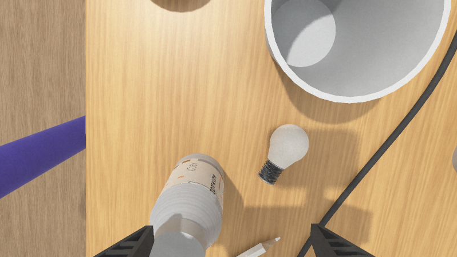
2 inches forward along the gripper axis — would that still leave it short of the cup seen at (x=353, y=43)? Yes.
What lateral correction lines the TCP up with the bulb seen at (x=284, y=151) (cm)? 4.0 centimeters right.
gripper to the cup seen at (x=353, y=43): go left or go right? Right.
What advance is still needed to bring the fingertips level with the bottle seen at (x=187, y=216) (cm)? ~3.1 centimeters.
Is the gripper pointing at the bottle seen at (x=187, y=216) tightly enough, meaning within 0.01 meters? No.
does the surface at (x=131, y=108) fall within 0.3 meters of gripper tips Yes.
